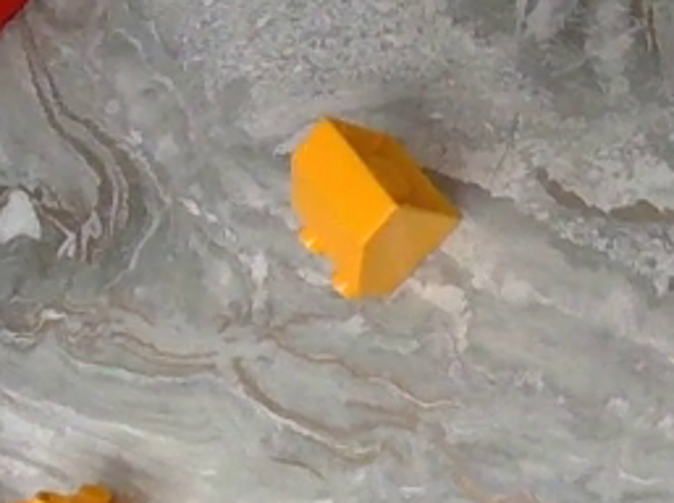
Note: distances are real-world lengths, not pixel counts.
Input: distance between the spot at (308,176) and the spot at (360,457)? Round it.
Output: 3 inches
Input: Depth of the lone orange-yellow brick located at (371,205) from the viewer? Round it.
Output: 9 inches
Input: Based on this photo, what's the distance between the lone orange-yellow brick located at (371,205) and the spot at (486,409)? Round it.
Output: 2 inches
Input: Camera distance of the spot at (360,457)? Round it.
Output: 11 inches
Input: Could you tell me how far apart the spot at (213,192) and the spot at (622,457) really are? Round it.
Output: 6 inches
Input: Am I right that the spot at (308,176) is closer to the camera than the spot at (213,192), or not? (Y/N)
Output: Y
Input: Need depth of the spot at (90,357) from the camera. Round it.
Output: 13 inches
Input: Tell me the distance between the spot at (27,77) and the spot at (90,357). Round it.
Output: 4 inches
